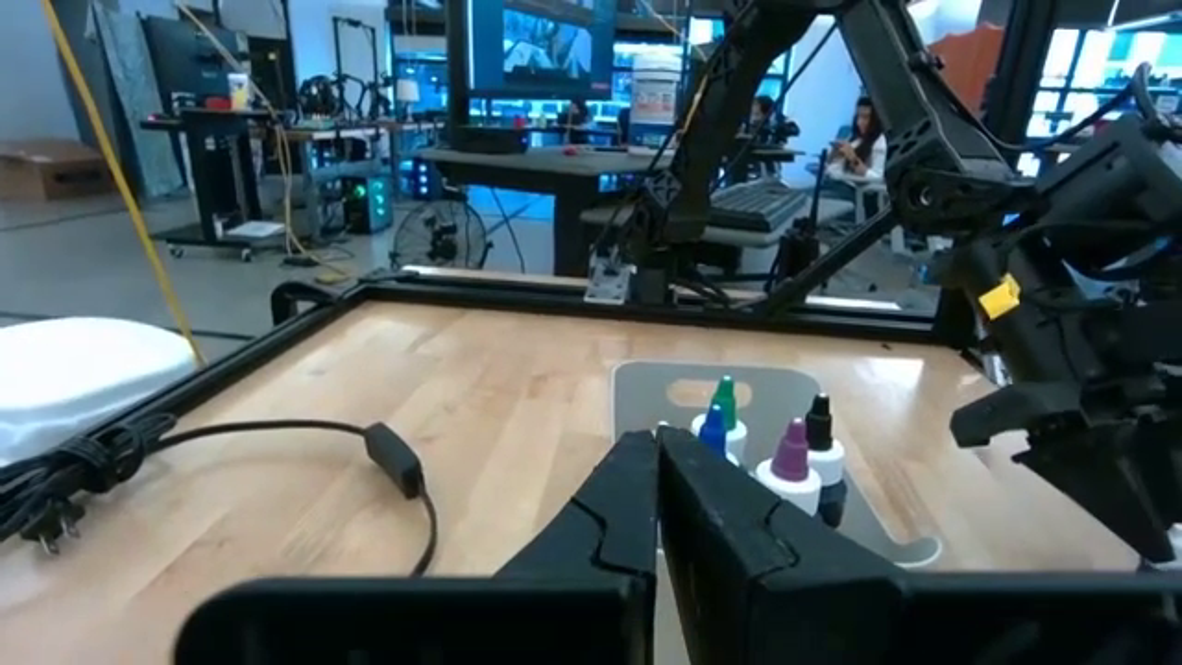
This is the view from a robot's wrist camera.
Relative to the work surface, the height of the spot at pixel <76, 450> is 0.04 metres.
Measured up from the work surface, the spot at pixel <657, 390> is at 0.07 metres.
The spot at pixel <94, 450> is 0.04 metres above the work surface.
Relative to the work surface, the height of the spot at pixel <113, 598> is 0.00 metres.
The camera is 0.25 metres above the work surface.
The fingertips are 0.19 metres off the work surface.
